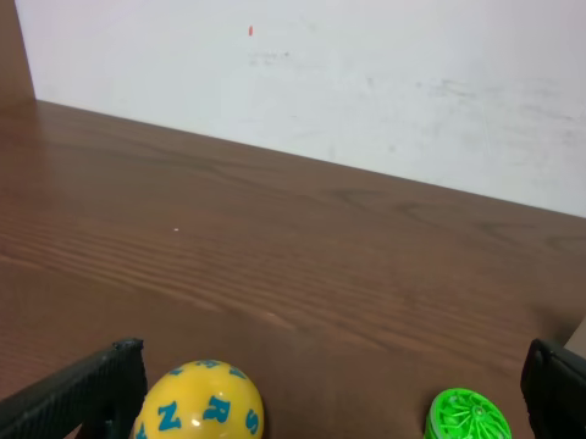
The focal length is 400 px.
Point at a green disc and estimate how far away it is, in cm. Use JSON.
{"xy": [465, 418], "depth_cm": 24.5}
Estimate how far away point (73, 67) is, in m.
0.598
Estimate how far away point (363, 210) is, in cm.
51.4
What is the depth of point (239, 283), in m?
0.359
